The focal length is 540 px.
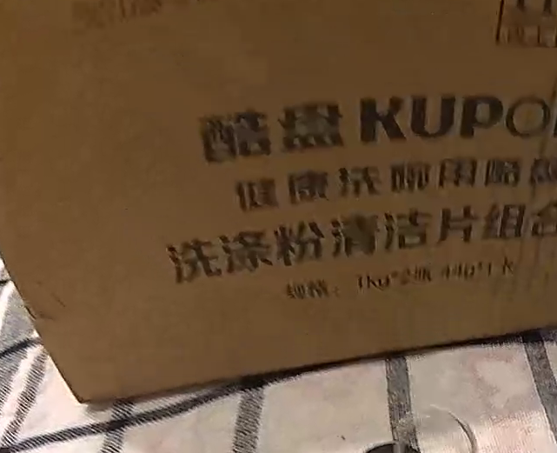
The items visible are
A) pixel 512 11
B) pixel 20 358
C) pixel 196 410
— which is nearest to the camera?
pixel 512 11

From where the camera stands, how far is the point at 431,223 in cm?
14.7

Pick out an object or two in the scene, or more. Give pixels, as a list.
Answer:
- metal ring [473,444]

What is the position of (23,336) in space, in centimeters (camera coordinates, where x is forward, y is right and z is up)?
(22.7, -12.1, -4.1)

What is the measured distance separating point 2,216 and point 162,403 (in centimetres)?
8.8

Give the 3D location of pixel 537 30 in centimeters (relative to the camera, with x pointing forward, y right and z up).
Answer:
(11.5, 5.8, 5.2)

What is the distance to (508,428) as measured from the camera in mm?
149

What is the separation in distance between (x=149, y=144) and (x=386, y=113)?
5.7cm

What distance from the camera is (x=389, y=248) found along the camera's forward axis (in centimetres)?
15.1

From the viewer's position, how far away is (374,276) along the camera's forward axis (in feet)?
0.517

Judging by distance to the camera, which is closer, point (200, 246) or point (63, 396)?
point (200, 246)

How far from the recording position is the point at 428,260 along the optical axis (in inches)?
6.08

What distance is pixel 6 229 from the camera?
137 millimetres

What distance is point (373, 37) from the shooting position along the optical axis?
0.118m

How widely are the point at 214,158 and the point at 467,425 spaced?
112 mm

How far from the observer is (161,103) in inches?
4.87

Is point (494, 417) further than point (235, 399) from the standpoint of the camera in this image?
No

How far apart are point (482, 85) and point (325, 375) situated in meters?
0.110
